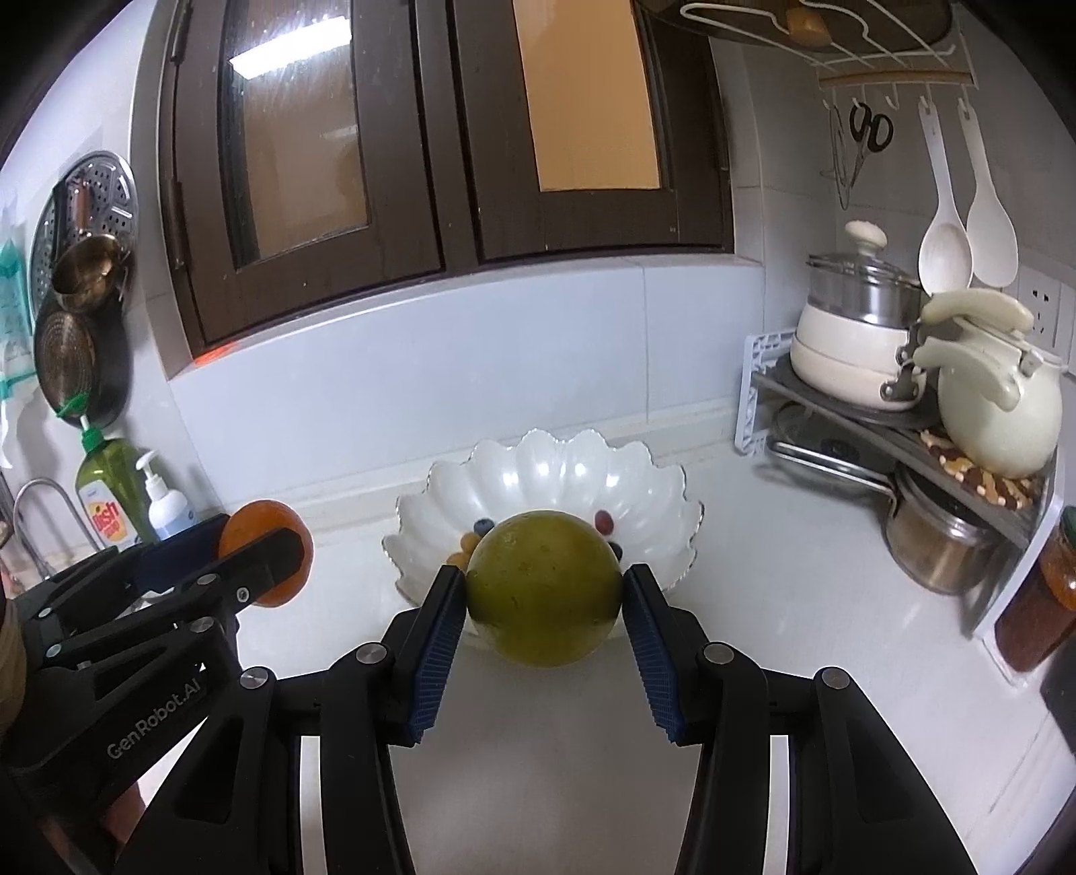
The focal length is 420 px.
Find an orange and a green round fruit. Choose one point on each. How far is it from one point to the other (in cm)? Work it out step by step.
Orange: at (263, 522), depth ≈ 13.5 cm
Green round fruit: at (543, 587), depth ≈ 10.5 cm
Difference in the image plane ≈ 11.1 cm
Depth difference = 13.5 - 10.5 = 3.0 cm
Total distance = √(difference in the image plane² + depth difference²) = √(11.1² + 3.0²) = 11.5 cm
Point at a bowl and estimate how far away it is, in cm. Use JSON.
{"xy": [539, 472], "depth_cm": 47.2}
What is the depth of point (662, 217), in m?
0.458
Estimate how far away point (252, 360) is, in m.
0.369
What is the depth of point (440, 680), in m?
0.086
